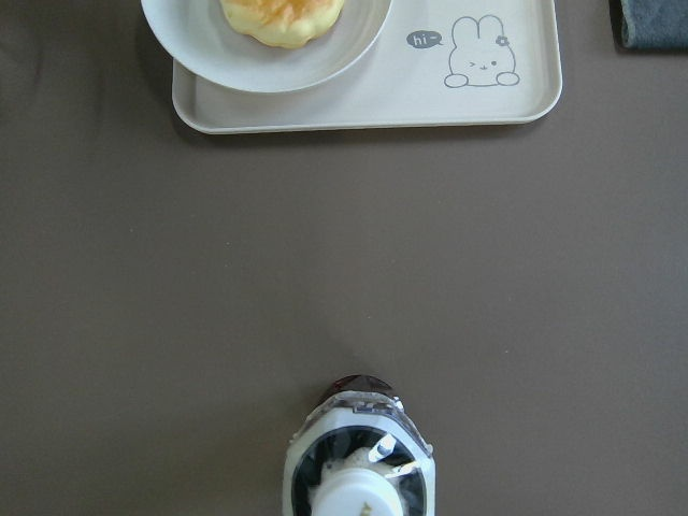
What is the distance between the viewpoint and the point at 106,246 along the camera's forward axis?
0.390 m

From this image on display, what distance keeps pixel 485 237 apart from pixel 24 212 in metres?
0.365

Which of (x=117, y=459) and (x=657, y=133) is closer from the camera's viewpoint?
(x=117, y=459)

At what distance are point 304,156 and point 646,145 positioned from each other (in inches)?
10.58

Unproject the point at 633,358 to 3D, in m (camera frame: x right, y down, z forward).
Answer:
(0.211, 0.075, 0.363)

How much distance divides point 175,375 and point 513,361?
0.822 feet

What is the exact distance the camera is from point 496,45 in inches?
15.96

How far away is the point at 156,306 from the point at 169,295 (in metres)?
0.013

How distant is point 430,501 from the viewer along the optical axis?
19.3cm

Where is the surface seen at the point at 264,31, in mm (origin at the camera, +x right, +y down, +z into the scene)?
(-62, -172, 381)

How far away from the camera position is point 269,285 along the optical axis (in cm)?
38.1

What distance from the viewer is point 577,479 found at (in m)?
0.351

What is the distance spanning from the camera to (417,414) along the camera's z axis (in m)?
0.362

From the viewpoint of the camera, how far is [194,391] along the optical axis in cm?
36.9

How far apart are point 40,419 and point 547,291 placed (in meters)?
0.391

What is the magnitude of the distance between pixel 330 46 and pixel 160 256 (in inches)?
8.50

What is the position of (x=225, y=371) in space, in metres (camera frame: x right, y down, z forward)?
(-0.090, 0.086, 0.371)

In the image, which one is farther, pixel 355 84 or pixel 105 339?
pixel 355 84

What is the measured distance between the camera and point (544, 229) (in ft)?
1.250

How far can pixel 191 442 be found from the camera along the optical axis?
363 mm
